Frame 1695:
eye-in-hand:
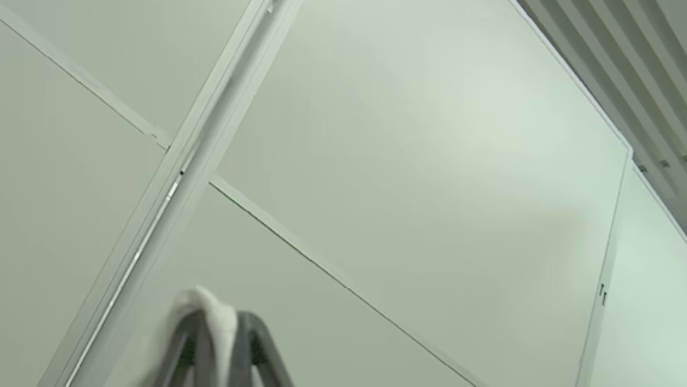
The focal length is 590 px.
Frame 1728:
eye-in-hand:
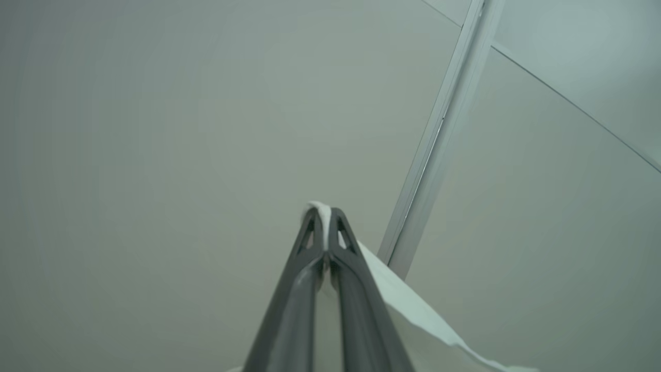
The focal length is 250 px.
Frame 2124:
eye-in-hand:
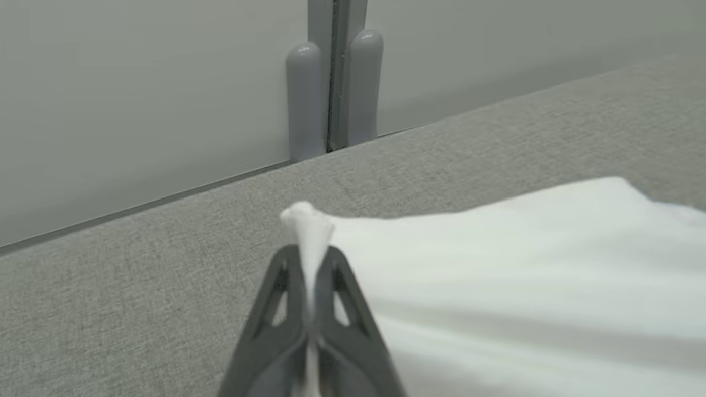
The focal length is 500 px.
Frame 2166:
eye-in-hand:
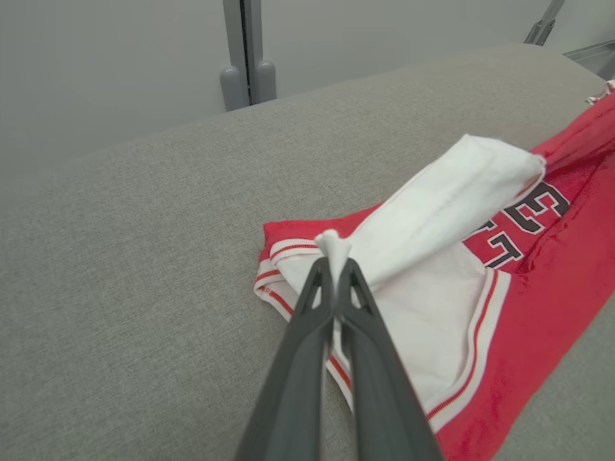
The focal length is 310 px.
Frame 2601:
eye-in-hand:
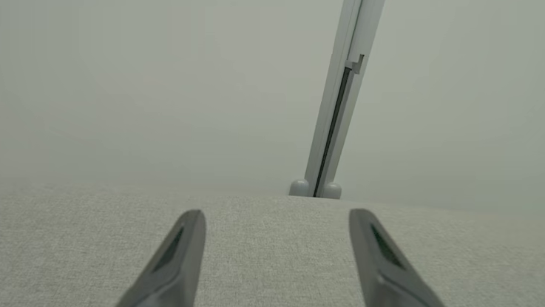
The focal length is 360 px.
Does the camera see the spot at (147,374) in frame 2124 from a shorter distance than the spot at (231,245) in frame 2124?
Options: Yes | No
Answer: Yes
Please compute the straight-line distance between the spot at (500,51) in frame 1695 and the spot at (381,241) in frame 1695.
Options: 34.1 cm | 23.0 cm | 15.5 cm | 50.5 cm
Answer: 50.5 cm
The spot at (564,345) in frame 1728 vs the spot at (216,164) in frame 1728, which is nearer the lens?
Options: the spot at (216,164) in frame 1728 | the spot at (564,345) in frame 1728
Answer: the spot at (216,164) in frame 1728
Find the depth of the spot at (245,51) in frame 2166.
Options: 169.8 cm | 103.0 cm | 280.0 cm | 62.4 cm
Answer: 62.4 cm
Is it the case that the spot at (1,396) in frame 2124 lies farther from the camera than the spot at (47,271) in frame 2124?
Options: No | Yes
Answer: No
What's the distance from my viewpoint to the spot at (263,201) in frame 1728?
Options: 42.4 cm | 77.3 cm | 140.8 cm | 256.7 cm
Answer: 42.4 cm
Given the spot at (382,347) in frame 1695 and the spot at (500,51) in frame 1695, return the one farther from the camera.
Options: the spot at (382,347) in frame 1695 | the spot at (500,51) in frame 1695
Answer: the spot at (500,51) in frame 1695
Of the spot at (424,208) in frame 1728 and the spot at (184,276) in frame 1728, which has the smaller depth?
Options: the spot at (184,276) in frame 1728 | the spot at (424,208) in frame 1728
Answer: the spot at (184,276) in frame 1728
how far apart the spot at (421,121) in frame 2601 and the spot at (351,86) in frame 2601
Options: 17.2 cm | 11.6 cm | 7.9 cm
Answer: 17.2 cm
